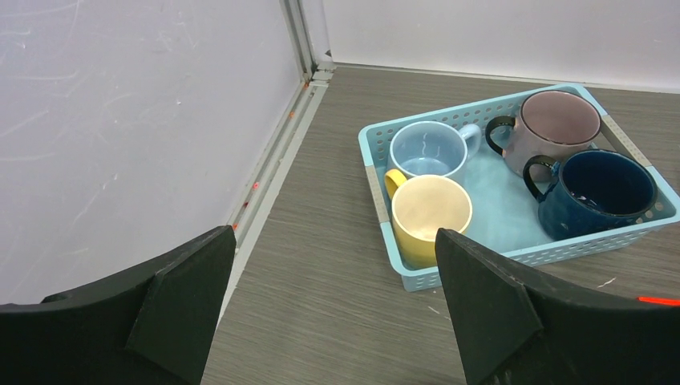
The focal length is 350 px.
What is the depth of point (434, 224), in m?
0.353
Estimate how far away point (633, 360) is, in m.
0.054
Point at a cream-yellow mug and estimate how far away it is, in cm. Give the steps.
Pixel: (431, 200)
Endpoints: (392, 221), (471, 207)
Apparent size = sqrt((471 - 392)**2 + (221 - 207)**2) = 80 px
Real size ~ 8.0 cm
Depth = focal length * real size / apparent size = 350 * 8.0 / 80 = 35.0 cm
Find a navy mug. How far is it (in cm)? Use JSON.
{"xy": [601, 194], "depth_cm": 40.4}
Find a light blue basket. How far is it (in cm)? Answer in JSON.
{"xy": [503, 228], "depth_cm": 43.5}
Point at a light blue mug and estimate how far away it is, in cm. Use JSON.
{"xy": [433, 148], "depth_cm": 45.3}
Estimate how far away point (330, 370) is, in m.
0.378
